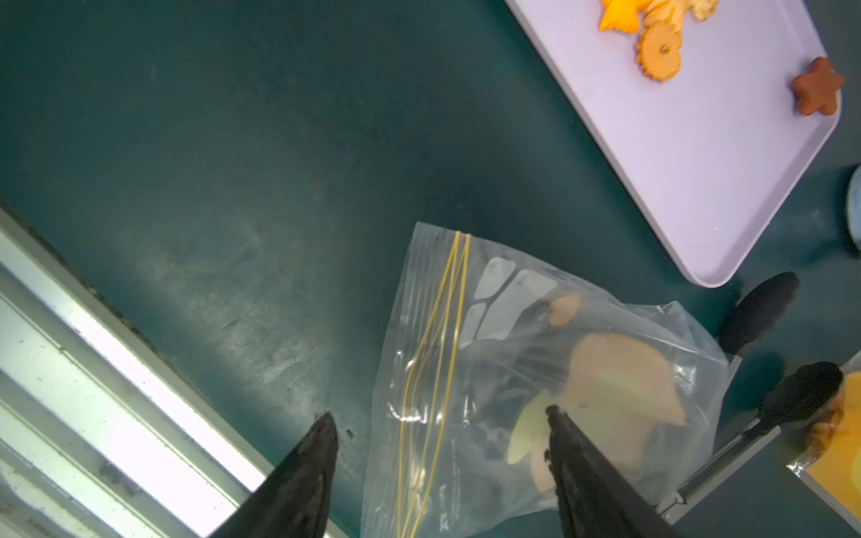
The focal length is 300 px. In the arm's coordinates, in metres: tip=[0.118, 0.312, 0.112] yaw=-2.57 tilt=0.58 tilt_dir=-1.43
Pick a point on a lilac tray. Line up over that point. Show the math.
Lilac tray: pixel (710, 146)
Where the gripper would land: (402, 357)
Gap right in the picture ≈ 0.270 m
Gap up in the picture ≈ 0.158 m
Picture right, in the arm's axes = (cos(yaw), sin(yaw)) = (cos(-2.57), sin(-2.57)) = (-0.841, -0.541)
Picture up, in the arm's axes = (-sin(yaw), cos(yaw)) = (0.541, -0.841)
Move = gap right * picture right + gap up * picture up = 0.270 * (-0.841, -0.541) + 0.158 * (0.541, -0.841) = (-0.142, -0.279) m
Goal = tip + move = (0.118, 0.312) + (-0.142, -0.279) = (-0.024, 0.033) m
Distance to move = sqrt((-0.142)^2 + (-0.279)^2) = 0.313 m
Lined up to begin with (within 0.02 m)? 0.313 >= 0.02, so no
